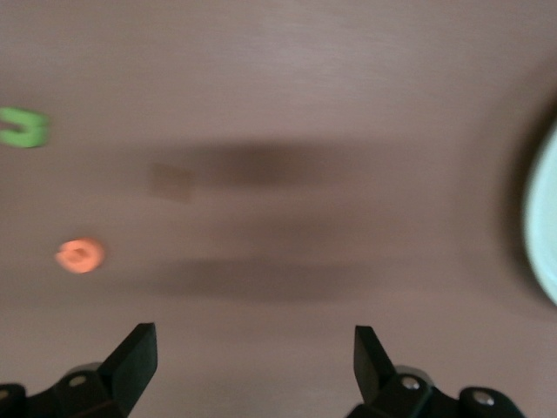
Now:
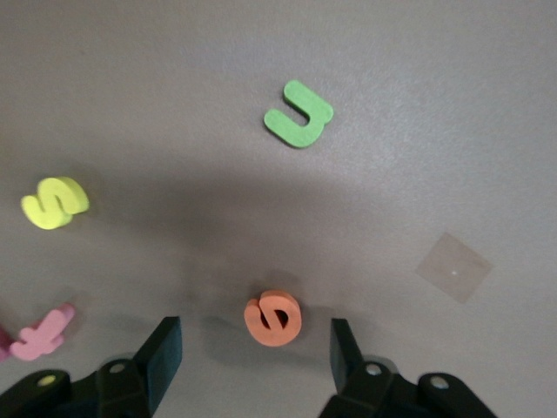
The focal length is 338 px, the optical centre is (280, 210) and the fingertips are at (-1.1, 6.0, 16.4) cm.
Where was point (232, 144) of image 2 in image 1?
out of view
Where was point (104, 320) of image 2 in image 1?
out of view
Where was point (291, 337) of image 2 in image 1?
[93, 262]
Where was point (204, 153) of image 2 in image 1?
out of view
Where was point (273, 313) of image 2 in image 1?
[74, 252]
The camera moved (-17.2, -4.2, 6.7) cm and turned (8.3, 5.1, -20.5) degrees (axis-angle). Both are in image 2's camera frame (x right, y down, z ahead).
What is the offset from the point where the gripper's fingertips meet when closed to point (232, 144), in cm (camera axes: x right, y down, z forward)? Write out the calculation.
Match in image 1: out of view, so can't triangulate
Depth by eye ≈ 15.3 cm
Right of the camera = (x - centre x) · depth / focal length = (232 - 280) · 15.3 / 338 = -2.2 cm
Down from the camera = (y - centre y) · depth / focal length = (144 - 210) · 15.3 / 338 = -3.0 cm
From the fingertips = (right, down, depth) - fingertips = (-2.2, -3.0, 15.3) - (-1.1, 6.0, 16.4) = (-1.1, -9.0, -1.1) cm
Would closing now pinch that exact spot? no
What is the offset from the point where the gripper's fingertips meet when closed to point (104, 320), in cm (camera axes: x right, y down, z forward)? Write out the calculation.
Match in image 1: out of view, so can't triangulate
Depth by eye ≈ 16.7 cm
Right of the camera = (x - centre x) · depth / focal length = (104 - 280) · 16.7 / 338 = -8.7 cm
Down from the camera = (y - centre y) · depth / focal length = (320 - 210) · 16.7 / 338 = 5.4 cm
From the fingertips = (right, down, depth) - fingertips = (-8.7, 5.4, 16.7) - (-1.1, 6.0, 16.4) = (-7.6, -0.6, 0.3) cm
Would closing now pinch that exact spot? no
